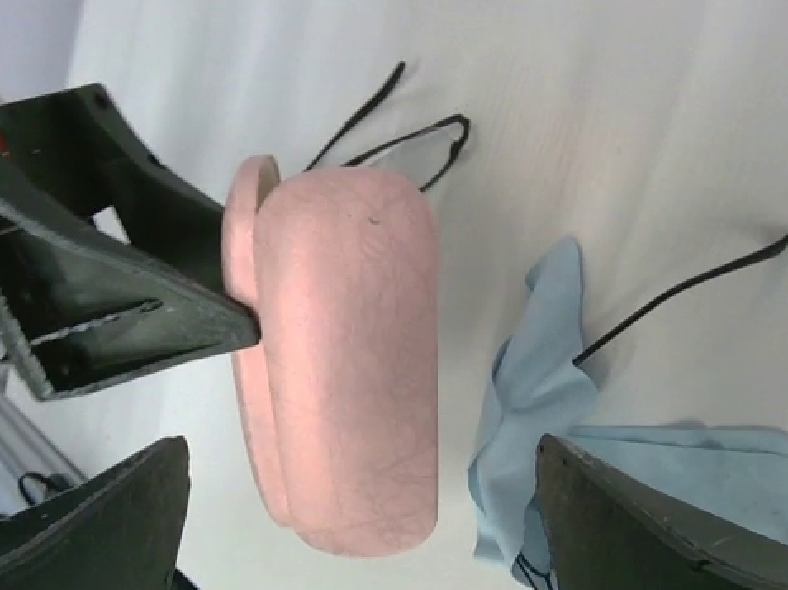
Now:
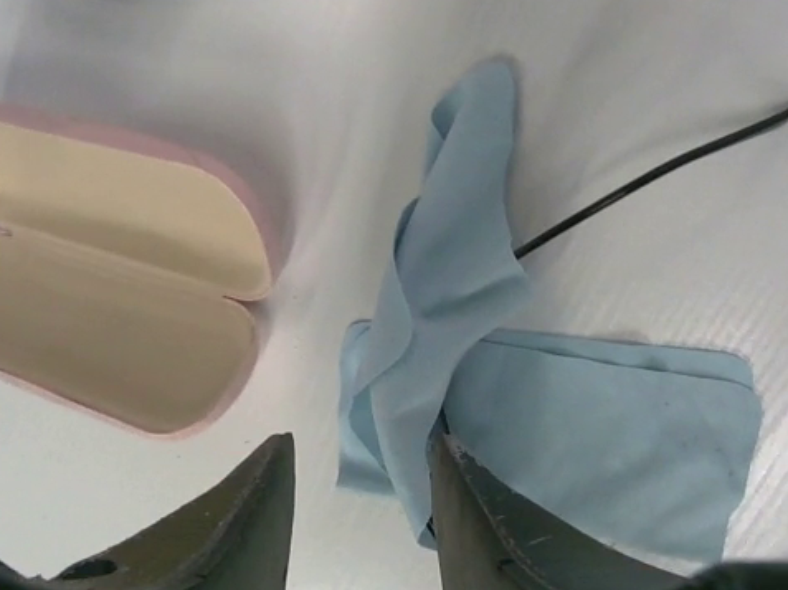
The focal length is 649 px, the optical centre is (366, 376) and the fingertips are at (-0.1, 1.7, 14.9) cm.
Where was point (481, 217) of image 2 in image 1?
[557, 342]
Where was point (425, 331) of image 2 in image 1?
[514, 421]
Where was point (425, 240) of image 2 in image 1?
[515, 363]
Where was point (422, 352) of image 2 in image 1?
[512, 436]
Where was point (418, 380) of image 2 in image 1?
[510, 456]
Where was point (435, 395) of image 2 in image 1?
[526, 465]
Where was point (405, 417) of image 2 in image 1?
[501, 479]
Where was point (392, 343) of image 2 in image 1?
[486, 429]
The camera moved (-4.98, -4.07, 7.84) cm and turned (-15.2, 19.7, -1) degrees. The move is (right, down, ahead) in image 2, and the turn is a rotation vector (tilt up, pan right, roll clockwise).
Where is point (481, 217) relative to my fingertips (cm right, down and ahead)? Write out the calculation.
Match in image 1: (557, 342)
Lens distortion: small
Without the rotation = (557, 342) rotated by (15.2, -19.7, 1) degrees = (333, 168)
Shift in x = 333 - 481 = -148 px
Pixels from centre = 333 - 366 = -33 px
Depth = (focal length × move right - pixels from centre × move ahead) / shift = (649 × (-4.98) - (-33) × 7.84) / (-148) = (-3232.02 - (-258.72)) / (-148) = -2973.3 / (-148) = 20.1 cm
Right of the camera = (x - centre x) × depth / focal length = (481 - 366) × 20.1 / 649 = 3.6 cm
Down from the camera = (y - centre y) × depth / focal length = (217 - 376) × 20.1 / 649 = -4.9 cm
From the fingertips = (right, down, depth) - fingertips = (3.6, -4.9, 20.1) - (-0.1, 1.7, 14.9) = (3.7, -6.6, 5.2) cm
If I closed now, would that point be between the fingertips? no
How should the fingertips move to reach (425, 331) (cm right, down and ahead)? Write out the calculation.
Match in image 1: (514, 421)
Lens distortion: small
Without the rotation = (514, 421) rotated by (15.2, -19.7, 1) degrees = (288, 247)
Shift in x = 288 - 425 = -137 px
Pixels from centre = 288 - 366 = -78 px
Depth = (focal length × move right - pixels from centre × move ahead) / shift = (649 × (-4.98) - (-78) × 7.84) / (-137) = (-3232.02 - (-611.52)) / (-137) = -2620.5 / (-137) = 19.1 cm
Right of the camera = (x - centre x) × depth / focal length = (425 - 366) × 19.1 / 649 = 1.7 cm
Down from the camera = (y - centre y) × depth / focal length = (331 - 376) × 19.1 / 649 = -1.3 cm
From the fingertips = (right, down, depth) - fingertips = (1.7, -1.3, 19.1) - (-0.1, 1.7, 14.9) = (1.8, -3.0, 4.2) cm
If I closed now, would that point be between the fingertips? no
